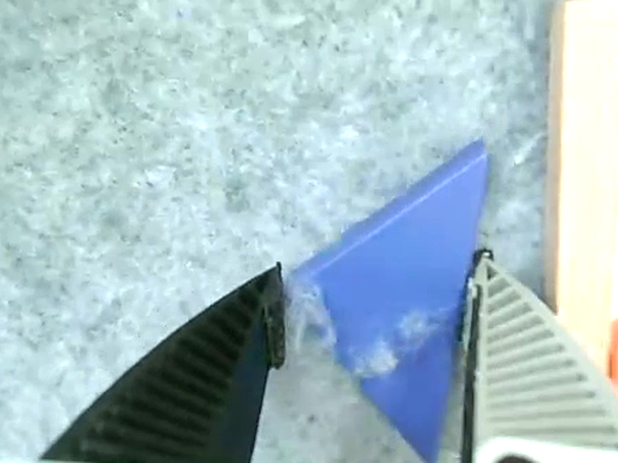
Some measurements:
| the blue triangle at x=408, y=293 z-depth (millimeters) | 117 |
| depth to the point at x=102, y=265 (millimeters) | 131 |
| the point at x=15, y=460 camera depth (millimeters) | 153 |
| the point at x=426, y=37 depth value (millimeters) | 108 |
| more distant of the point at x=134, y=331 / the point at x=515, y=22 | point at x=134, y=331 |
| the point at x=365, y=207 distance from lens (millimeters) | 121 |
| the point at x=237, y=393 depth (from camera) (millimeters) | 102 |
